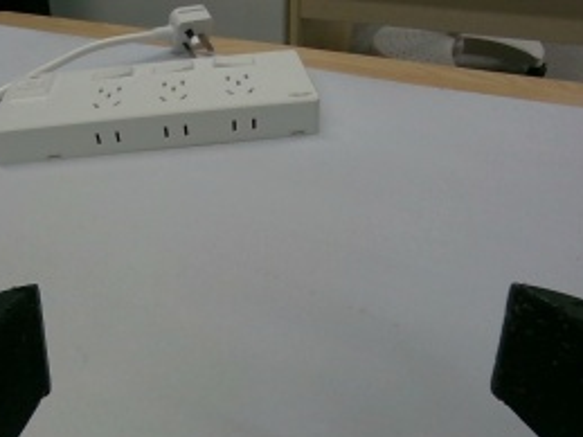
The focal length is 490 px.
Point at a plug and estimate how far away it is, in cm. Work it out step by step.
Location: (187, 32)
Opposite edges: (172, 31), (210, 29)
Apparent size = sqrt((210 - 172)**2 + (31 - 29)**2) = 38 px
Actual size ~ 3.4 cm
Distance from the camera = focal length * actual size / apparent size = 490 * 3.4 / 38 = 43.8 cm
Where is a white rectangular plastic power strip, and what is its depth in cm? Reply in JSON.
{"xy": [205, 100], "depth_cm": 31.1}
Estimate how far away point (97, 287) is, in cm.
23.0
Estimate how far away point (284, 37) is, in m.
1.433
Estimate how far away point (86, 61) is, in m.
0.442
